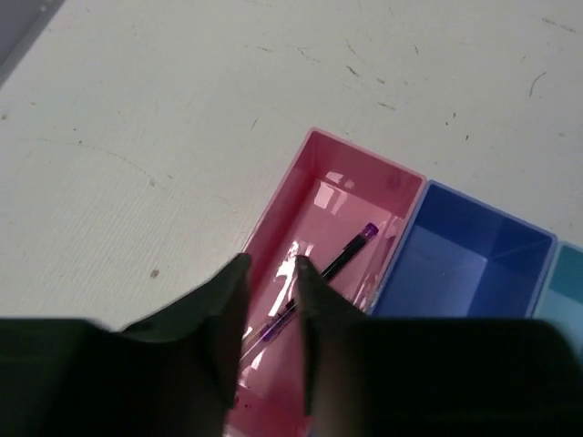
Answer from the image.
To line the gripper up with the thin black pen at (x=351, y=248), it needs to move 0.053 m right.
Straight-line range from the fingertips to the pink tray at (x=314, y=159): 0.117 m.
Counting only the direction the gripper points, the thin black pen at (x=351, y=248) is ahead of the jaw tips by 0.068 m.
